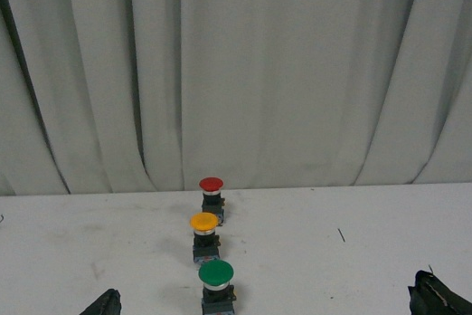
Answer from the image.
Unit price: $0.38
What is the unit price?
$0.38
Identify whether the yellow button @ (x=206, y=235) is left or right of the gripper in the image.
Left
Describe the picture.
Three push buttons with colored caps stand in a row on a scuffed white surface in front of a pale curtain, with dark gripper tips at the lower edges.
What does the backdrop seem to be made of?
Fabric
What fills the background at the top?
It is a pale, draped curtain.
